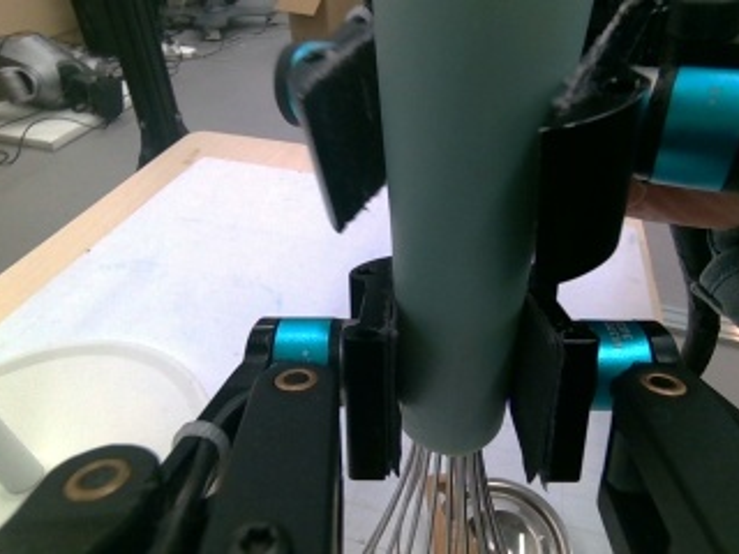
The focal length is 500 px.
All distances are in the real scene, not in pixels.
A straight line from the point at [352, 229] to the point at [8, 437] would be 31.5 centimeters long.
The estimated depth of the point at [352, 229] from the camera is 50.1 centimeters.
Seen from the camera, of the point at [391, 395] and the point at [178, 33] the further one is the point at [178, 33].
The point at [91, 42] and the point at [391, 395] sit about 324.5 centimeters from each other.
From the viewpoint of this photo, the point at [523, 504] is 27.5 centimeters away.
The range from the camera to the point at [488, 88] is 6.3 centimeters.
The scene depth at the point at [8, 437] is 27.1 centimeters.
